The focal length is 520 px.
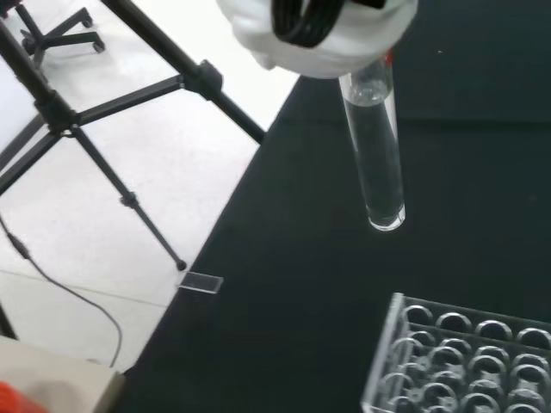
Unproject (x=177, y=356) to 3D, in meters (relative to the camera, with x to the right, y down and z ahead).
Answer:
(-0.087, 0.131, 0.461)

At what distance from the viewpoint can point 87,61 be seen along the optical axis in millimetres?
2634

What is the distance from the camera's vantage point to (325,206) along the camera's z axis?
537mm

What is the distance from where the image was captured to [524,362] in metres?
0.363

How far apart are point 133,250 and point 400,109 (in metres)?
1.259

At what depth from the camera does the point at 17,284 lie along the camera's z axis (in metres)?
1.724

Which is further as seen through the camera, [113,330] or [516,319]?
[113,330]

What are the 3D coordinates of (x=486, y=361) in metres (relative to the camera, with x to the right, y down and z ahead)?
(0.146, 0.108, 0.371)

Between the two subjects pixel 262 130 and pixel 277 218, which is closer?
pixel 277 218

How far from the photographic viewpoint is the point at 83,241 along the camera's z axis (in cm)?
177.7

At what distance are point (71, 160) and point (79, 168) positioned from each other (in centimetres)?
8.4

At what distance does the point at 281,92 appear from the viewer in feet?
6.432

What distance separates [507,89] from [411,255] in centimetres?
24.7

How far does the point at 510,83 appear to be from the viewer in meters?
0.590

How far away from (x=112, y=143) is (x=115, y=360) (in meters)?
0.960

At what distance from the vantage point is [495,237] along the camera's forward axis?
18.09 inches

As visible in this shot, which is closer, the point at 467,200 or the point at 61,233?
the point at 467,200

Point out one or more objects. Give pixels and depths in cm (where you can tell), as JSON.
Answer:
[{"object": "test tube", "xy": [375, 155]}, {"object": "rack", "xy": [465, 366], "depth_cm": 37.4}]
